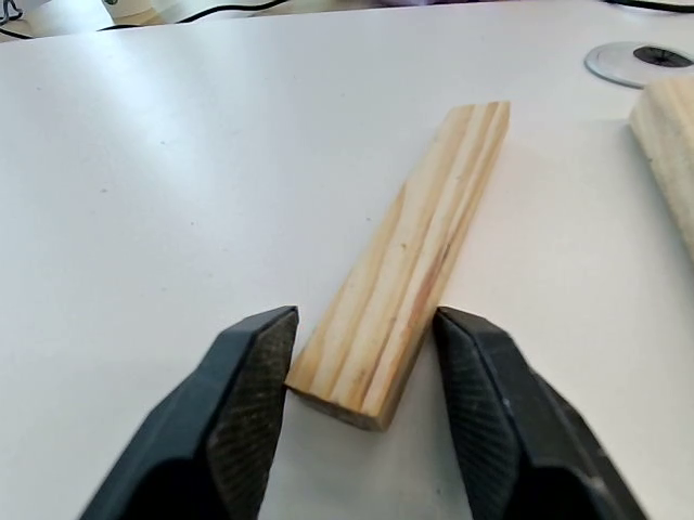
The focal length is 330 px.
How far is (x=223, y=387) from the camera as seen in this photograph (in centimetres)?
5.9

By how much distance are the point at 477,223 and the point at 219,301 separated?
94mm

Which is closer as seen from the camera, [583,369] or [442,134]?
[583,369]

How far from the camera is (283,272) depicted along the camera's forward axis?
114mm

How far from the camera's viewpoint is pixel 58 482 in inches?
3.19

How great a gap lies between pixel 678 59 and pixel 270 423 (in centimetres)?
27.3

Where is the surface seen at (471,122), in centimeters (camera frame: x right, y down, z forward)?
(4.7, -6.8, 13.7)

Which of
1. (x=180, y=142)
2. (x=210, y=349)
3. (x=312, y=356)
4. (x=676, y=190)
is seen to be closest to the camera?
(x=210, y=349)

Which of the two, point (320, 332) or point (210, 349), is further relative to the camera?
point (320, 332)

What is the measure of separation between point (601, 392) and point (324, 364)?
6.9cm

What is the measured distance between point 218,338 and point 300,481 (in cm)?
4.0

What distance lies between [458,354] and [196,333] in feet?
0.26

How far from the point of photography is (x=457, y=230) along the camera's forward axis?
0.350 ft

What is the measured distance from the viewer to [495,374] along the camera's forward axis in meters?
0.06

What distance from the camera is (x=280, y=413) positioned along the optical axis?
8.2cm

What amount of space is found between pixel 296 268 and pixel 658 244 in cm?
11.9

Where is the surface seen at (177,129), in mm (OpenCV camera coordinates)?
(-101, -88, 184)

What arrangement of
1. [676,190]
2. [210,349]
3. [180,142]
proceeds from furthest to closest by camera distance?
[180,142], [676,190], [210,349]

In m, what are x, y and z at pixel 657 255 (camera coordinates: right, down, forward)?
(0.094, -0.010, 0.103)

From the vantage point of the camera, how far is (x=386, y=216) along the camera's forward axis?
0.12 m

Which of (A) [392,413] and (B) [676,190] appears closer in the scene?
(A) [392,413]

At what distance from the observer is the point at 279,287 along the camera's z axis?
11.0cm

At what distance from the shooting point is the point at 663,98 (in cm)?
12.1
